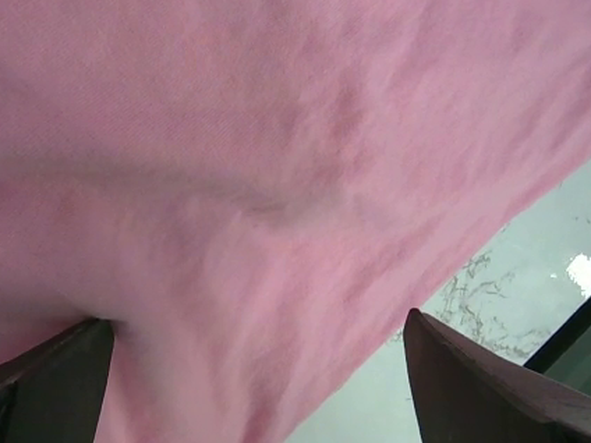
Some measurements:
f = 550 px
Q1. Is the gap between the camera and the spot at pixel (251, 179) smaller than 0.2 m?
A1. Yes

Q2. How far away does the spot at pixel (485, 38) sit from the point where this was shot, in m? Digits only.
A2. 0.190

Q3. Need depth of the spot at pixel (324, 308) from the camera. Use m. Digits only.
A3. 0.210

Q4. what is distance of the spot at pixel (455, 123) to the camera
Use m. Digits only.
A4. 0.203

